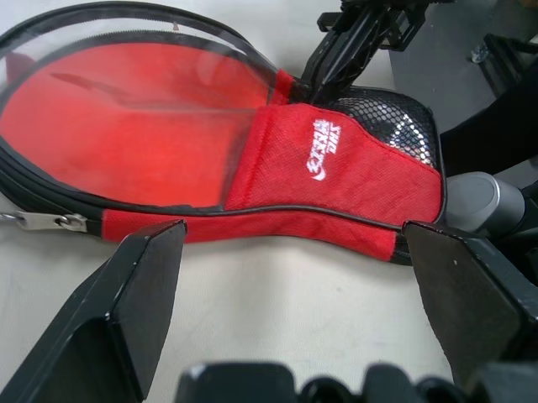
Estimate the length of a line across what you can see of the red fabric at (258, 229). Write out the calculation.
Real span ≈ 14.5 cm
Opposite edges: (102, 219), (394, 239)
Apparent span = √((394 − 102)² + (239 − 219)²) = 293 px
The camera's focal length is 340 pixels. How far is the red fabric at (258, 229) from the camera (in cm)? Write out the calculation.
Distance = focal length × real span / apparent span = 340 × 14.5 / 293 = 16.8 cm
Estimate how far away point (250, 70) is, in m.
0.240
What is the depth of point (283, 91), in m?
0.233
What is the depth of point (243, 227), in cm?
17.4
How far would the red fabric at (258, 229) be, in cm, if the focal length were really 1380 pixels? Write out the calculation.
Distance = focal length × real span / apparent span = 1380 × 14.5 / 293 = 68.3 cm
